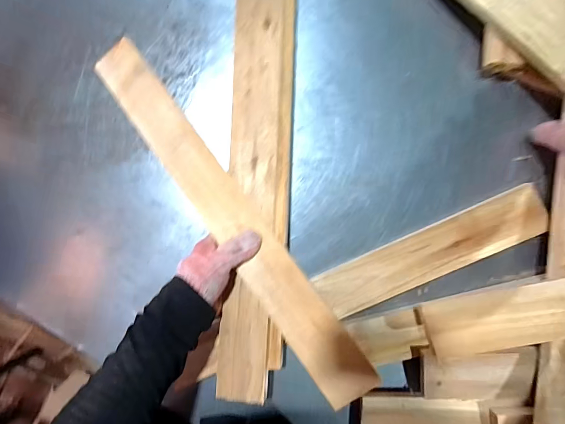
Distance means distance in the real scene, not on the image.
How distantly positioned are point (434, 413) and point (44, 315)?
1.731ft

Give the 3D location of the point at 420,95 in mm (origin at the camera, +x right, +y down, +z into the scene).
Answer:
(166, -141, 477)

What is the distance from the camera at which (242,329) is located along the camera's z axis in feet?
1.334

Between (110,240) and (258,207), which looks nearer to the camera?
(258,207)

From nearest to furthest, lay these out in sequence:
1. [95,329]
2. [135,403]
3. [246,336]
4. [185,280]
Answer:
[135,403], [185,280], [246,336], [95,329]

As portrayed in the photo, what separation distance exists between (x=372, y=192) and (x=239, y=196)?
170 millimetres

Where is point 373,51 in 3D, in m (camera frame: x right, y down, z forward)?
(0.108, -0.196, 0.473)

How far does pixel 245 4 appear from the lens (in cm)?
43.4

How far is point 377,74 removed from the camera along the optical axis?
0.474m

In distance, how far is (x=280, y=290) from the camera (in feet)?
1.276

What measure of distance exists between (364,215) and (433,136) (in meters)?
0.127

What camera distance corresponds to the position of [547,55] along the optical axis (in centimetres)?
41.8

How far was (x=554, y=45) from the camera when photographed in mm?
417

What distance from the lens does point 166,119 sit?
1.407 feet

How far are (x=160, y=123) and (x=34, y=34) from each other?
0.227m

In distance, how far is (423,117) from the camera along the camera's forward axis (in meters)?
0.476

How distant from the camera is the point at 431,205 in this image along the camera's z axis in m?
0.471

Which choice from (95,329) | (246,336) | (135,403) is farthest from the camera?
(95,329)

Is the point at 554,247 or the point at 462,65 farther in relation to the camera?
the point at 462,65

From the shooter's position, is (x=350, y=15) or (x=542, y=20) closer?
(x=542, y=20)

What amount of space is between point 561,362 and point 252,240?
0.352 meters

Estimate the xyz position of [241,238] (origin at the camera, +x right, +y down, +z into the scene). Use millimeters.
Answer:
(-46, 29, 382)

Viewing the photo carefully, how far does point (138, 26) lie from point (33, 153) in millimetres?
218
